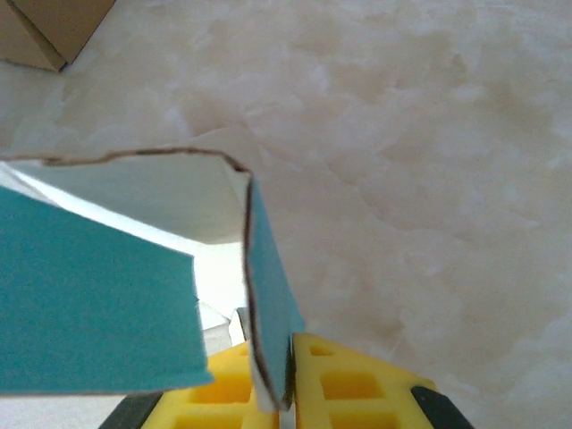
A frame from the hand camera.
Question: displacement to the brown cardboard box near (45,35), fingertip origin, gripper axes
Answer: Left by 14.3 cm / up by 8.0 cm / forward by 16.5 cm.

